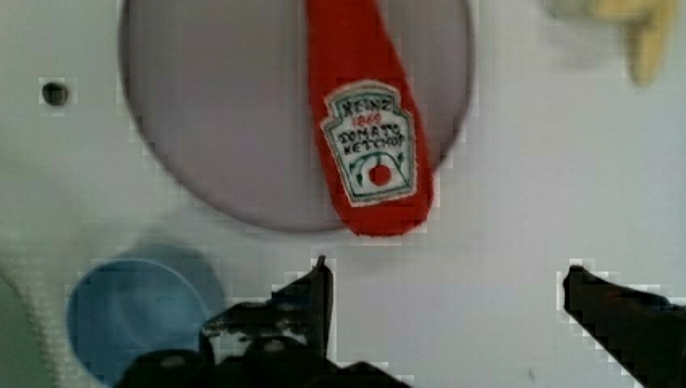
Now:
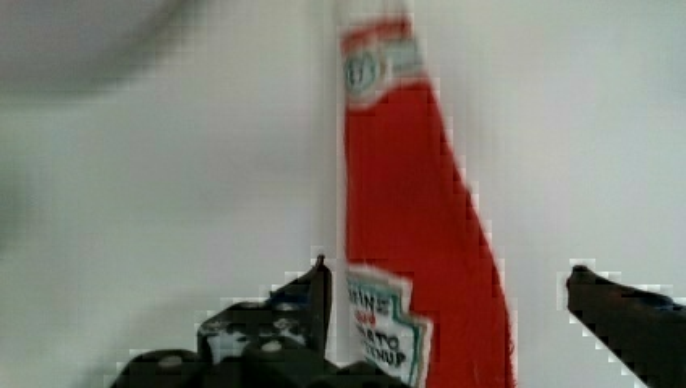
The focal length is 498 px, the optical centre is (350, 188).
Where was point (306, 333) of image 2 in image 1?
on the gripper
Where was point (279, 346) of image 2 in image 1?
on the gripper
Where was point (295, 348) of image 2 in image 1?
on the gripper
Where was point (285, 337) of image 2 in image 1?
on the gripper
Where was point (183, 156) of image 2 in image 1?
out of view
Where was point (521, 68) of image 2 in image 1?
out of view
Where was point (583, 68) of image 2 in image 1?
out of view
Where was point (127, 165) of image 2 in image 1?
out of view
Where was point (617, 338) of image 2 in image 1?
on the gripper
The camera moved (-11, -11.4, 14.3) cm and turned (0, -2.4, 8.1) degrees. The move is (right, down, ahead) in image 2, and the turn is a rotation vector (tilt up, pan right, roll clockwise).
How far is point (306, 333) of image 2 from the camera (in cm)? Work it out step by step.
In image 1: it moves with the camera, so can't triangulate
Depth by eye ≈ 10.8 cm
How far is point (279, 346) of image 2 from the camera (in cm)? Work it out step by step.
In image 1: it moves with the camera, so can't triangulate
Depth by eye ≈ 10.0 cm
